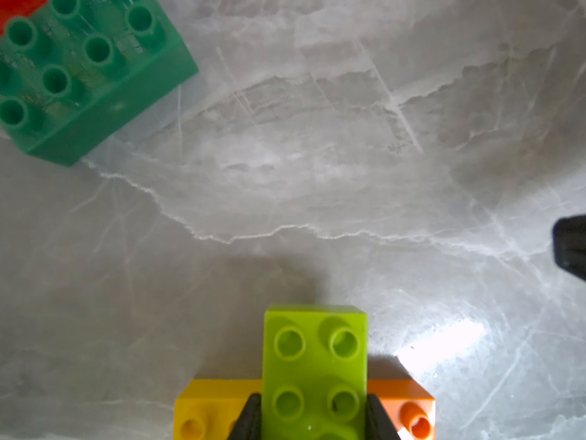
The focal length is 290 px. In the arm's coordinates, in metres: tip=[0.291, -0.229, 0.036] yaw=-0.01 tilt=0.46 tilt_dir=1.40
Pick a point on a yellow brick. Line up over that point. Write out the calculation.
Yellow brick: pixel (193, 431)
Spot straight below the gripper: (311, 412)
Offset right in the image ≈ -0.042 m
Offset up in the image ≈ -0.009 m
Image right, in the arm's axes = (cos(yaw), sin(yaw)) = (cos(-0.01), sin(-0.01)) = (1.000, -0.010)
Image up, in the arm's axes = (-sin(yaw), cos(yaw)) = (0.010, 1.000)
Move = offset right * image right + offset up * image up = -0.042 * (1.000, -0.010) + (-0.009) * (0.010, 1.000) = (-0.042, -0.009) m
Goal = tip + move = (0.291, -0.229) + (-0.042, -0.009) = (0.249, -0.238) m
Length of the move = sqrt((-0.042)^2 + (-0.009)^2) = 0.043 m
Already lined up (within 0.02 m)? 0.043 >= 0.02, so no
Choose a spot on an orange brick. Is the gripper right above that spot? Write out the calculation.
Orange brick: pixel (419, 424)
Spot straight below the gripper: (311, 412)
Offset right in the image ≈ 0.042 m
Offset up in the image ≈ -0.012 m
Image right, in the arm's axes = (cos(yaw), sin(yaw)) = (cos(-0.01), sin(-0.01)) = (1.000, -0.010)
Image up, in the arm's axes = (-sin(yaw), cos(yaw)) = (0.010, 1.000)
Move = offset right * image right + offset up * image up = 0.042 * (1.000, -0.010) + (-0.012) * (0.010, 1.000) = (0.042, -0.012) m
Goal = tip + move = (0.291, -0.229) + (0.042, -0.012) = (0.333, -0.241) m
Length of the move = sqrt(0.042^2 + (-0.012)^2) = 0.044 m
Lined up (within 0.02 m)? 0.044 >= 0.02, so no
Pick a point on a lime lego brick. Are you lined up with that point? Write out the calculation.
Lime lego brick: pixel (314, 353)
Spot straight below the gripper: (311, 412)
Offset right in the image ≈ 0.001 m
Offset up in the image ≈ 0.023 m
Image right, in the arm's axes = (cos(yaw), sin(yaw)) = (cos(-0.01), sin(-0.01)) = (1.000, -0.010)
Image up, in the arm's axes = (-sin(yaw), cos(yaw)) = (0.010, 1.000)
Move = offset right * image right + offset up * image up = 0.001 * (1.000, -0.010) + 0.023 * (0.010, 1.000) = (0.001, 0.023) m
Goal = tip + move = (0.291, -0.229) + (0.001, 0.023) = (0.292, -0.206) m
Length of the move = sqrt(0.001^2 + 0.023^2) = 0.023 m
Lined up (within 0.02 m)? 0.023 >= 0.02, so no
